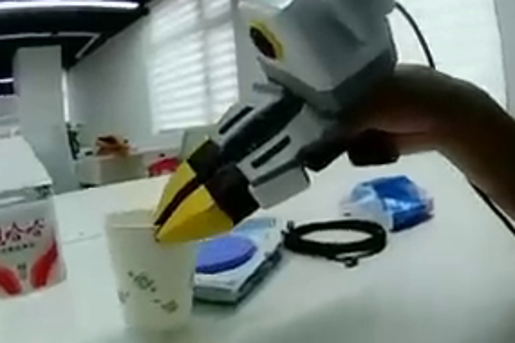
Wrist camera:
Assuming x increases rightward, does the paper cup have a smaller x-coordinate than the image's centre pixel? yes
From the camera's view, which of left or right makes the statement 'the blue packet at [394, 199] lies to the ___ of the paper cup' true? right
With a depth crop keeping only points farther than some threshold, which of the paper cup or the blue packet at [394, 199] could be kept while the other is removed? the blue packet
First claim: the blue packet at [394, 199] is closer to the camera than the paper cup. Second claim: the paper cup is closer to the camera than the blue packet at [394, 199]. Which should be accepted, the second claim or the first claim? the second claim
